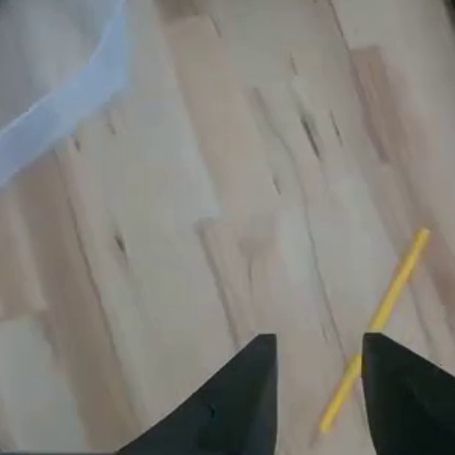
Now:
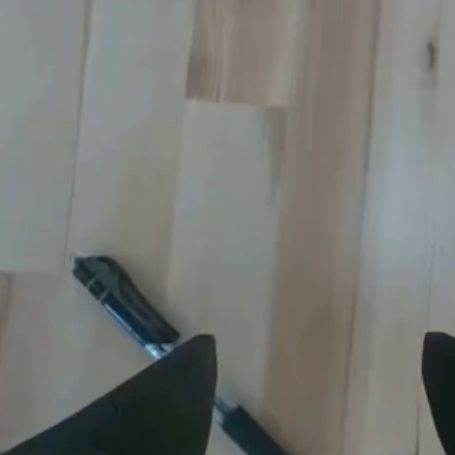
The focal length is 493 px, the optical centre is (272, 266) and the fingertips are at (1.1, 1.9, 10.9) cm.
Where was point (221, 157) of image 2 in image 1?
[17, 356]
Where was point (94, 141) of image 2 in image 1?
out of view
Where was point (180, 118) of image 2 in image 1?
out of view
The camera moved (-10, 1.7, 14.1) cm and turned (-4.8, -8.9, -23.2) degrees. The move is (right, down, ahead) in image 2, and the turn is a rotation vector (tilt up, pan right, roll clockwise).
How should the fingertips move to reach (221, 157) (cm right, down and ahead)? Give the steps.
Match in image 1: (17, 356)
Lens distortion: small
Corrected for the turn = (17, 356) rotated by (4.8, 8.9, 23.2) degrees = (101, 225)
Parallax in x = 101 − 221 = -120 px
Pixels from centre = 101 − 272 = -171 px
Depth = (focal length × move right − pixels from centre × move ahead) / parallax = (493 × (-10) − (-171) × 14.1) / (-120) = (-4930 − (-2411.1)) / (-120) = -2518.9 / (-120) = 21.0 cm
Right of the camera = (x − centre x) × depth / focal length = (221 − 272) × 21.0 / 493 = -2.2 cm
Down from the camera = (y − centre y) × depth / focal length = (157 − 266) × 21.0 / 493 = -4.6 cm
Offset = (right, down, depth) − fingertips = (-2.2, -4.6, 21.0) − (1.1, 1.9, 10.9) = (-3.3, -6.5, 10.1) cm
If I closed now, would that point be between the fingertips? no
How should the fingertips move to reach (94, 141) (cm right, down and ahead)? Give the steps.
Match in image 1: out of view, so can't triangulate
Depth by eye ≈ 20.5 cm
Right of the camera = (x − centre x) × depth / focal length = (94 − 272) × 20.5 / 493 = -7.4 cm
Down from the camera = (y − centre y) × depth / focal length = (141 − 266) × 20.5 / 493 = -5.2 cm
Offset = (right, down, depth) − fingertips = (-7.4, -5.2, 20.5) − (1.1, 1.9, 10.9) = (-8.5, -7.1, 9.6) cm
If I closed now, would that point be between the fingertips? no
